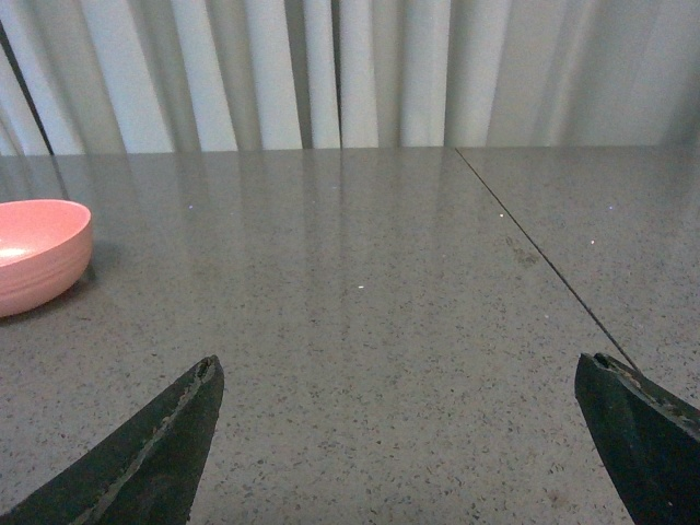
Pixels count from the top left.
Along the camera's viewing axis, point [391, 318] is 32.8 centimeters out.
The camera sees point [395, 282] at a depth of 37.1 centimeters.
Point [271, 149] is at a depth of 72.4 centimeters.
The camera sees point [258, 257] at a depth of 41.2 centimeters.
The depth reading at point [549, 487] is 21.1 centimeters.
